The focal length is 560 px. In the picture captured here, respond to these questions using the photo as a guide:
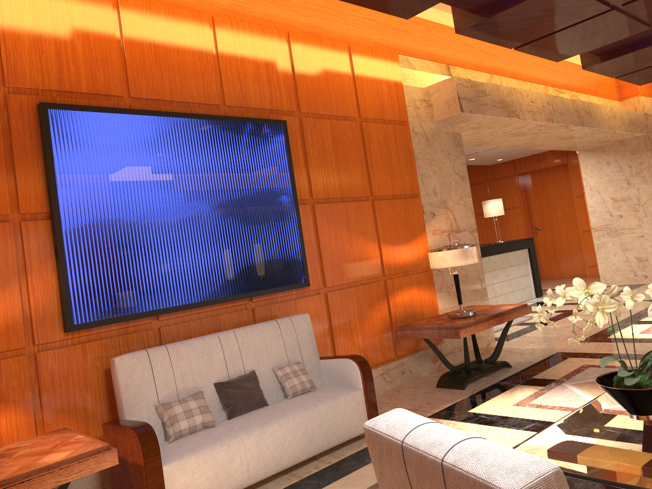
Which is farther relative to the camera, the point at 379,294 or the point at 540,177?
the point at 540,177

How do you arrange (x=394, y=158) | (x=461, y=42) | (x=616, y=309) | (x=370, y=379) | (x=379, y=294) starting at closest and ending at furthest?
(x=616, y=309), (x=370, y=379), (x=379, y=294), (x=394, y=158), (x=461, y=42)

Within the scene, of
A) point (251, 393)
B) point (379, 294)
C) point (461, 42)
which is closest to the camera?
point (251, 393)

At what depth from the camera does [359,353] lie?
517 cm

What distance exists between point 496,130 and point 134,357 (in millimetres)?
5904

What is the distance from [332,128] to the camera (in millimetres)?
5365

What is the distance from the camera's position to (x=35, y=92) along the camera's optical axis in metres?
3.61

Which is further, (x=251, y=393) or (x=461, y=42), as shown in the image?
(x=461, y=42)

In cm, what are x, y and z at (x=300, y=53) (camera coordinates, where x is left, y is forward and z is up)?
(24, 522, 156)

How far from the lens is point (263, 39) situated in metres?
4.95

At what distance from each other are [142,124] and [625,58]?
611cm

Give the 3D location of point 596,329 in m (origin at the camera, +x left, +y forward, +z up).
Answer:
(-3.31, 6.89, -1.31)

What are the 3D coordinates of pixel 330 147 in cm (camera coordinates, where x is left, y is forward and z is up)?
(-4, 531, 70)

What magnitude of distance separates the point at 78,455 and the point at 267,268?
2.14m

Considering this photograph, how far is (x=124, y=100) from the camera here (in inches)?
158

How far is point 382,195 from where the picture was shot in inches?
226

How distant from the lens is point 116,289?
12.2 feet

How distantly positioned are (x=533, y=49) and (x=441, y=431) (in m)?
5.92

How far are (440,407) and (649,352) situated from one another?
244 cm

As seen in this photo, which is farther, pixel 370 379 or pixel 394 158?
pixel 394 158

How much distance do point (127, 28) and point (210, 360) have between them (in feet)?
8.03

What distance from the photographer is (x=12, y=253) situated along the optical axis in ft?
11.1

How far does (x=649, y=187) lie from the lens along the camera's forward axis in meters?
10.5
